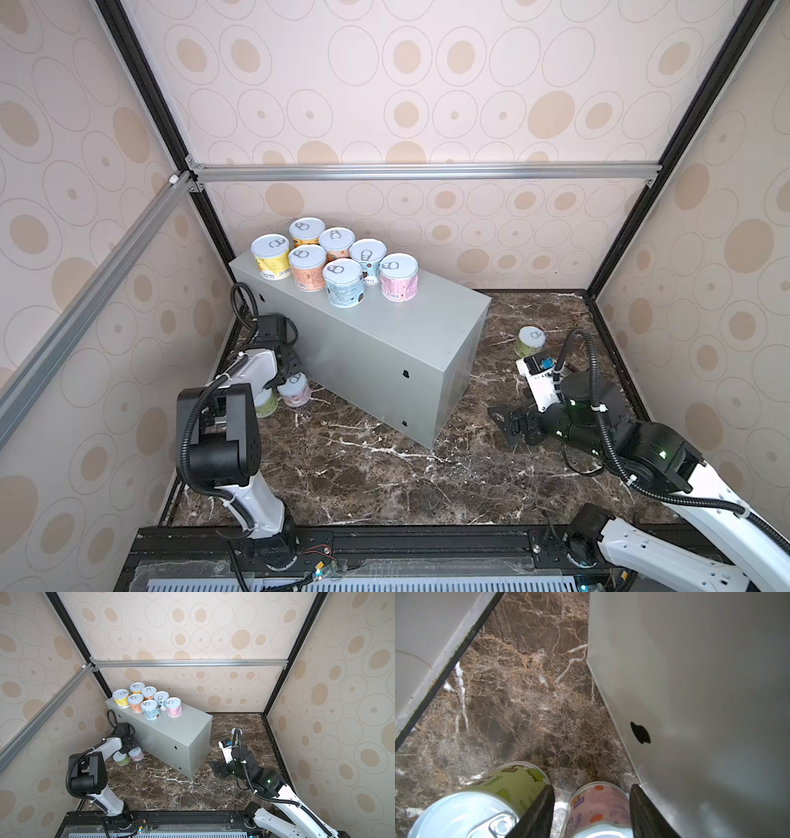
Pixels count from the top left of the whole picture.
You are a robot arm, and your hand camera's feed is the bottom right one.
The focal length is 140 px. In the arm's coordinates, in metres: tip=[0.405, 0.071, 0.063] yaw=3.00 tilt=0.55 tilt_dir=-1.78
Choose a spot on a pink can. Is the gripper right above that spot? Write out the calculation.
Pink can: at (598, 806)
Where the gripper would land: (587, 769)
Gap right in the picture ~ 0.006 m
Gap up in the picture ~ -0.012 m
Picture right, in the arm's axes = (cos(yaw), sin(yaw)) = (cos(3.00), sin(3.00)) = (-0.990, 0.141)
Picture up, in the arm's axes = (-sin(yaw), cos(yaw)) = (-0.141, -0.990)
Move = gap right * picture right + gap up * picture up = 0.006 * (-0.990, 0.141) + (-0.012) * (-0.141, -0.990) = (-0.004, 0.013) m
New position = tip + move = (0.405, 0.071) + (-0.004, 0.013) = (0.401, 0.084) m
Distance to move = sqrt((-0.004)**2 + 0.013**2) = 0.014 m
Lined up (within 0.02 m)? 0.014 < 0.02, so yes
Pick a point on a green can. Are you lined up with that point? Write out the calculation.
Green can: at (506, 784)
Where the gripper would land: (587, 769)
Gap right in the picture ~ -0.061 m
Gap up in the picture ~ 0.004 m
Picture right, in the arm's axes = (cos(yaw), sin(yaw)) = (cos(3.00), sin(3.00)) = (-0.990, 0.141)
Picture up, in the arm's axes = (-sin(yaw), cos(yaw)) = (-0.141, -0.990)
Move = gap right * picture right + gap up * picture up = -0.061 * (-0.990, 0.141) + 0.004 * (-0.141, -0.990) = (0.060, -0.013) m
New position = tip + move = (0.405, 0.071) + (0.060, -0.013) = (0.465, 0.058) m
Distance to move = sqrt(0.060**2 + (-0.013)**2) = 0.061 m
Lined up (within 0.02 m)? 0.061 >= 0.02, so no
